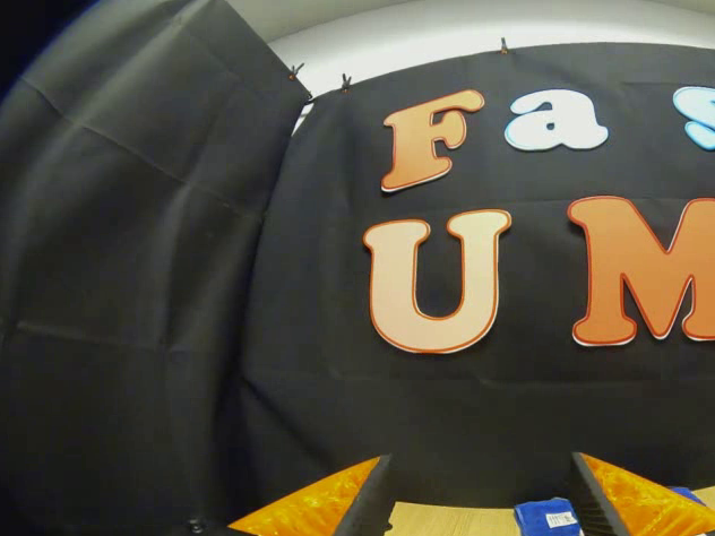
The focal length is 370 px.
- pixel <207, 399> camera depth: 73.5 cm.
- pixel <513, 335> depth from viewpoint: 58.6 cm.
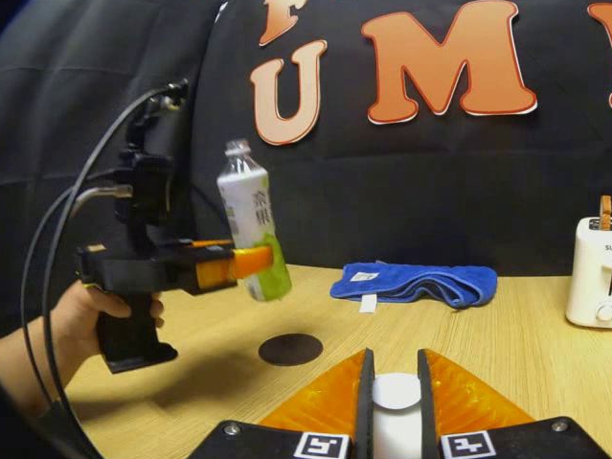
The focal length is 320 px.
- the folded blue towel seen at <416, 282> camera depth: 50.4 cm.
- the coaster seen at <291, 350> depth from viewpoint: 39.7 cm.
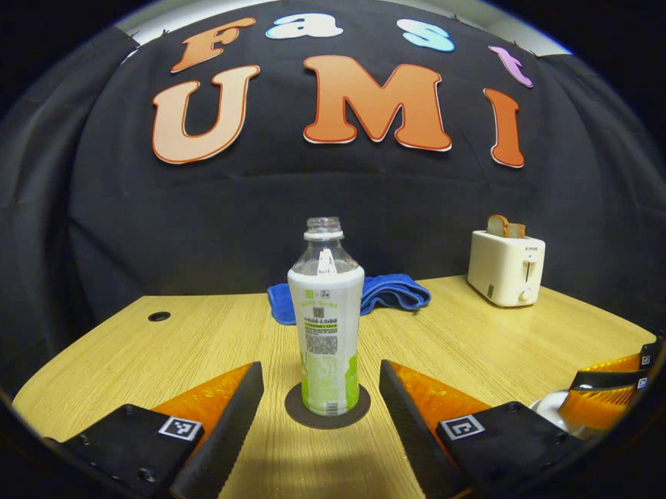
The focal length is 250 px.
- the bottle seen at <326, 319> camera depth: 16.3 cm.
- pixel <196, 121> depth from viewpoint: 45.7 cm.
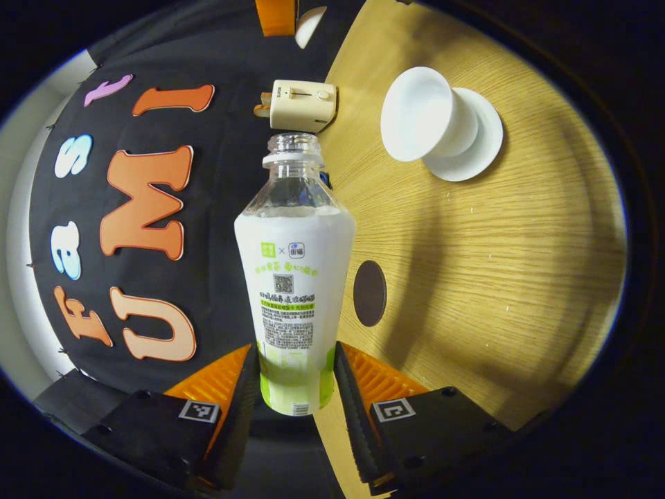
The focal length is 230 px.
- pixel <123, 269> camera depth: 45.1 cm.
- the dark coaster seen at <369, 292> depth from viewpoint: 30.2 cm.
